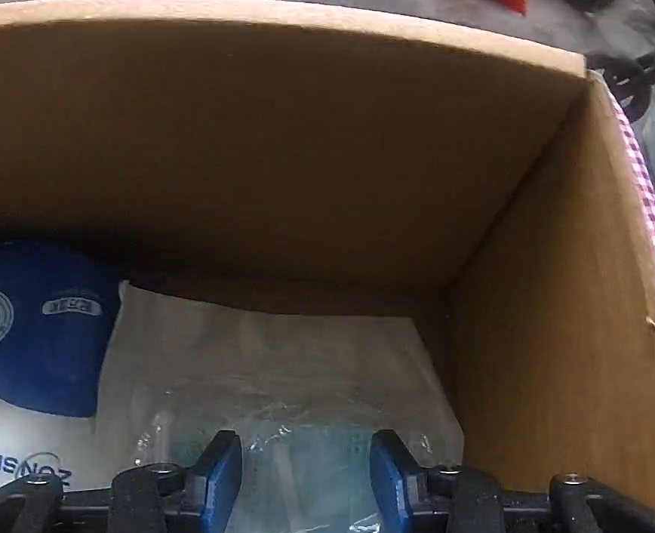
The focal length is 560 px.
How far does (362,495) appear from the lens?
154mm

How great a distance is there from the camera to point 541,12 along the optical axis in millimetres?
1092

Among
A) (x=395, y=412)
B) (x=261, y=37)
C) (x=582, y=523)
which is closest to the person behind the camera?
(x=582, y=523)

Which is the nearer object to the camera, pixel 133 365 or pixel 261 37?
pixel 261 37

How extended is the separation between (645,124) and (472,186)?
99.2 cm

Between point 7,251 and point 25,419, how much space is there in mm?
51

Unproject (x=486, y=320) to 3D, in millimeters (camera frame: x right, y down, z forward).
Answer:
(50, 16, 171)

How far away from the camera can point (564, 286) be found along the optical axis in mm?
128

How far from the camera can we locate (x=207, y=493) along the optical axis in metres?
0.092

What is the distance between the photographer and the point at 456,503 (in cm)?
8.4

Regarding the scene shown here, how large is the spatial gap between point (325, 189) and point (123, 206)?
0.194ft

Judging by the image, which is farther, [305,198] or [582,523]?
[305,198]

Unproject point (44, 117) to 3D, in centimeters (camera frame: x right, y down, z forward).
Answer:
(-7.0, -3.8, 12.5)

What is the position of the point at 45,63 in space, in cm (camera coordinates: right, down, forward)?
(-6.3, -4.7, 11.1)

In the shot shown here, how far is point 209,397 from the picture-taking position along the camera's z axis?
0.519 ft

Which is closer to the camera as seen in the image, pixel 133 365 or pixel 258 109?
pixel 258 109

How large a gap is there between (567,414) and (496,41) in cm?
8.5

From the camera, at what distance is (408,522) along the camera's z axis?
8.9 centimetres

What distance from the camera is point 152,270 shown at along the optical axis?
18.6cm

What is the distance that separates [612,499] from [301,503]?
0.094m

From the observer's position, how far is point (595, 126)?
4.53 inches

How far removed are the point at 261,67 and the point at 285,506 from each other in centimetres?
11.5

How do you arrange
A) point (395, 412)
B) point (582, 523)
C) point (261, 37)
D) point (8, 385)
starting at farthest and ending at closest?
1. point (395, 412)
2. point (8, 385)
3. point (261, 37)
4. point (582, 523)
